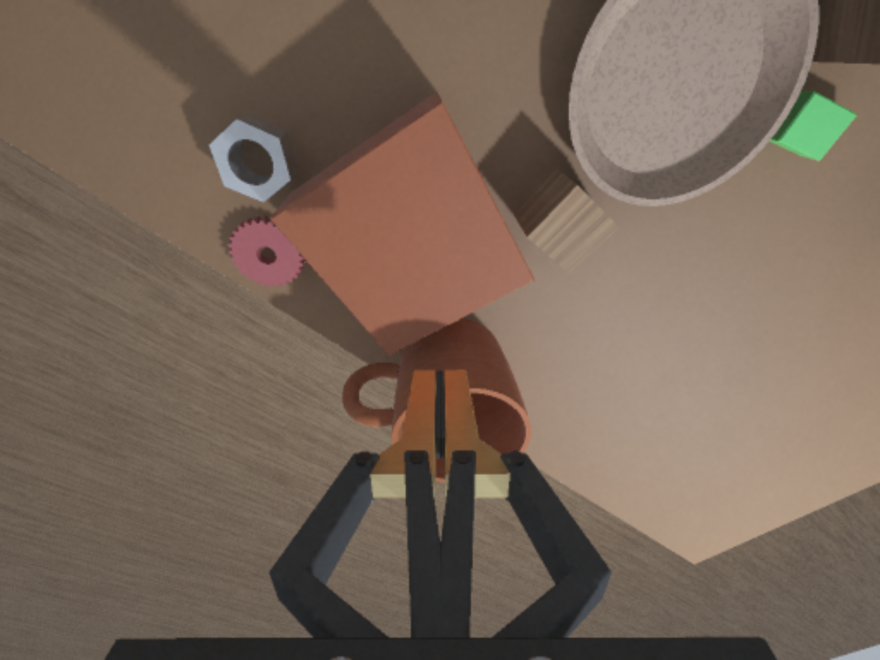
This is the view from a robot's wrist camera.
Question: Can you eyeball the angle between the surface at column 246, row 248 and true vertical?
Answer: 89°

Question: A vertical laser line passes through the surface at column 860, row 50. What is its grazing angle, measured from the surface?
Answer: 0°

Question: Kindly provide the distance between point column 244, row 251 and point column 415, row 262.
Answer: 10 centimetres

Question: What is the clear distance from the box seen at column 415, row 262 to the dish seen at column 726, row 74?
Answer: 4 centimetres

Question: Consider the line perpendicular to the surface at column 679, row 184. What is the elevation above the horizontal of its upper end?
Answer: 37°

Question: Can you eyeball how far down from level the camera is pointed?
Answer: 55°

